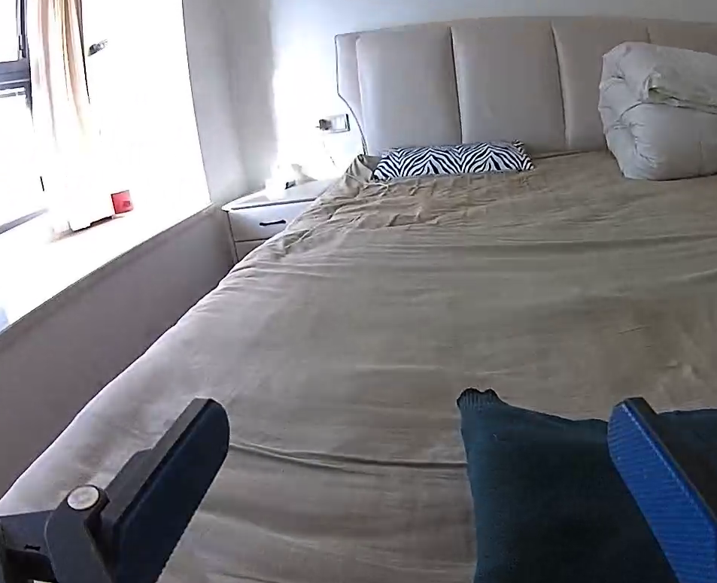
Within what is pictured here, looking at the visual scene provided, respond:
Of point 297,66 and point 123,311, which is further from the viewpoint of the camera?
point 297,66

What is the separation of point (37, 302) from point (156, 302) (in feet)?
1.754

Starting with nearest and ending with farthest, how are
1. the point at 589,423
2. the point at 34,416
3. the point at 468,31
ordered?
the point at 589,423
the point at 34,416
the point at 468,31

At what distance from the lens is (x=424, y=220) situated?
1128 millimetres

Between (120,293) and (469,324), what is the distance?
1.283 m

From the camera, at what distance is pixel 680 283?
58.8 cm

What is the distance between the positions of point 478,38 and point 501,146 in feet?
1.722

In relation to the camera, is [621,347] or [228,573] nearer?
[228,573]

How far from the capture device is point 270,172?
2.289m

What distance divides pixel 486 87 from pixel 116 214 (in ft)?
6.324

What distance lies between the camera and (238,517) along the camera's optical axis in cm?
34.5

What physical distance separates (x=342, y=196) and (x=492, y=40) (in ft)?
3.221

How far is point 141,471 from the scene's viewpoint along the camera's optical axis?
0.083 metres

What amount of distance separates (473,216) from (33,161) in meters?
2.177

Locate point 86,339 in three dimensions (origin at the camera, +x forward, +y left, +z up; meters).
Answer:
(1.280, 0.865, -0.161)

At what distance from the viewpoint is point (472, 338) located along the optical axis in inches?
22.27

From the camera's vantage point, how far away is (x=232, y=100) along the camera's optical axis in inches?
85.34

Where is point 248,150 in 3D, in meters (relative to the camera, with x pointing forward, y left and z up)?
(2.274, 0.581, 0.717)

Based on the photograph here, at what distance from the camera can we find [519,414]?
1.195ft

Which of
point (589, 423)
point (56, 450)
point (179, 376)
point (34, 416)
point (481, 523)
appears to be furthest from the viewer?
point (34, 416)

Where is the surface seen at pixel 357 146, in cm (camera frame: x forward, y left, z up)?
(205.4, 1.2, 66.2)

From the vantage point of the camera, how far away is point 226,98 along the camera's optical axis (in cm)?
213.1

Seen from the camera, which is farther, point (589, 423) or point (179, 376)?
point (179, 376)
